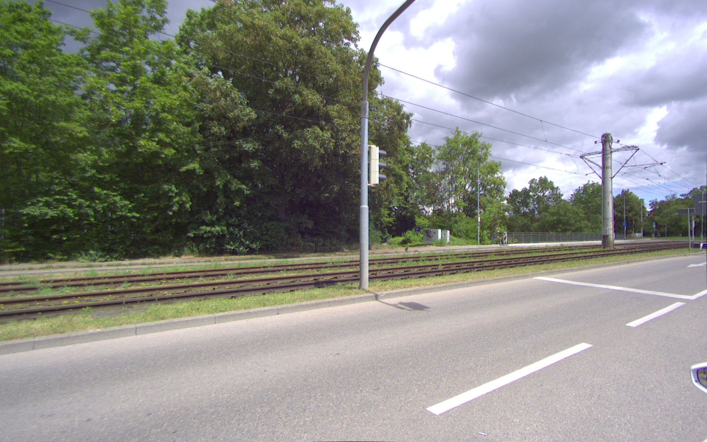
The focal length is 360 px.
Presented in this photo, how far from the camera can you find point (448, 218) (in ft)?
131

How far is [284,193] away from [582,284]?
17045 millimetres

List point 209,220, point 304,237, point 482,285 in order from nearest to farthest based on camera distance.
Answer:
1. point 482,285
2. point 209,220
3. point 304,237

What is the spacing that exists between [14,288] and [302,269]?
724 cm

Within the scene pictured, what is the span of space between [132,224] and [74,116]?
530 cm

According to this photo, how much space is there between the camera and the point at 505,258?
17.2 m

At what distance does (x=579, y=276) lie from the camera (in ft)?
34.8

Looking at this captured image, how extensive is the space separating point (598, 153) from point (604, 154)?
45cm

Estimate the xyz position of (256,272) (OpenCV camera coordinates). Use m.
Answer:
(-3.14, 1.47, 11.39)

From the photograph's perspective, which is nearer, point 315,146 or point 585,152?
point 315,146

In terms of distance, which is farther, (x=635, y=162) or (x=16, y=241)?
(x=635, y=162)

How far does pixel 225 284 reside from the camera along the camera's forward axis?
9169mm

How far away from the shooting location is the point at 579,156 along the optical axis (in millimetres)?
29358

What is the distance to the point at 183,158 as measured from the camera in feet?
60.3

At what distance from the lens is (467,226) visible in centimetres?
3703

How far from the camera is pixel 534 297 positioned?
7.29 meters

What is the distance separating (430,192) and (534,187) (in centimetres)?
3577

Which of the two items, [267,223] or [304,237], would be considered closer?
[267,223]

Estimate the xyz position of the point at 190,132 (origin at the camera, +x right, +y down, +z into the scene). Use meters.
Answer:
(-8.81, -4.65, 19.28)

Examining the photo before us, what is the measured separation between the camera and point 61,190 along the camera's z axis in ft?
54.4

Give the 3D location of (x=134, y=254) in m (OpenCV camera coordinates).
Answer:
(-11.65, 1.55, 19.03)

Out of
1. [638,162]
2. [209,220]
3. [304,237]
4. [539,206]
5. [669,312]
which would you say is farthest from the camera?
[539,206]

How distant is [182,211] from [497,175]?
3593cm
